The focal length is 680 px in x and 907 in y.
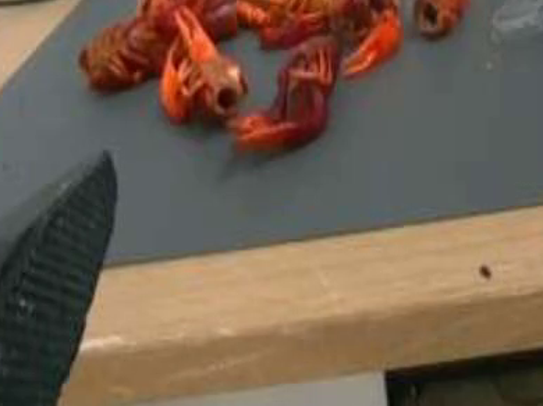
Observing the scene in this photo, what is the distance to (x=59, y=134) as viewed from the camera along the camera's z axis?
1.389ft

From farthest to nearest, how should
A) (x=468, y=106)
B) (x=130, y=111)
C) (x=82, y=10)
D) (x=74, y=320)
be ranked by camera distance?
(x=82, y=10) → (x=130, y=111) → (x=468, y=106) → (x=74, y=320)

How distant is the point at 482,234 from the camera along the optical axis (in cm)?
27.5

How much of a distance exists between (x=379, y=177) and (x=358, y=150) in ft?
0.08

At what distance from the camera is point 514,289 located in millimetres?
250

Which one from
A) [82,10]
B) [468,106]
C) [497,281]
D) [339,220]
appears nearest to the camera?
[497,281]

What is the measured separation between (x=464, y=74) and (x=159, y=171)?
17.3 cm

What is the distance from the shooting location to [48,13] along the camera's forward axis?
2.065ft

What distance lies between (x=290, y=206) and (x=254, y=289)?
0.152 ft

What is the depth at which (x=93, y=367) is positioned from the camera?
27.8 cm

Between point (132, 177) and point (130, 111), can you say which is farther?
point (130, 111)

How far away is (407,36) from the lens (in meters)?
0.43

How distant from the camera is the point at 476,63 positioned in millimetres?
381

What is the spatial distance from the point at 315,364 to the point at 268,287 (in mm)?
31

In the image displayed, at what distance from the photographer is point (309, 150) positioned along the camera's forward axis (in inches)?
13.71

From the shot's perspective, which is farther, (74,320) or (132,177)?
(132,177)

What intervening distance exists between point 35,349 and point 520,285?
0.20m

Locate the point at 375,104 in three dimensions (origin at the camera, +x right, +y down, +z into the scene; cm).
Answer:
(5.7, -4.0, 36.9)

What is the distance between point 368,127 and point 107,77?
182 mm

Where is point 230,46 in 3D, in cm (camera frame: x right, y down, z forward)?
(-2.8, -8.2, 47.5)

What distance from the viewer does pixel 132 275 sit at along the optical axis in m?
0.31

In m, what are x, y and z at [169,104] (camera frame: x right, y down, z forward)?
(-0.058, -0.043, 0.400)

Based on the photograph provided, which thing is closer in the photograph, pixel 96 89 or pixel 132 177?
pixel 132 177
